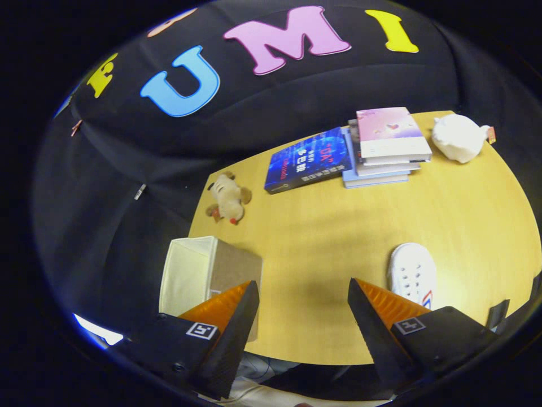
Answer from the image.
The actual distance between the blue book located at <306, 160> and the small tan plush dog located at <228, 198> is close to 28.8 cm.
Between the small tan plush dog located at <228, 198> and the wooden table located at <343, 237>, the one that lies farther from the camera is the small tan plush dog.
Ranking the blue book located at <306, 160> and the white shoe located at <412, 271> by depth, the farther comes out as the blue book.
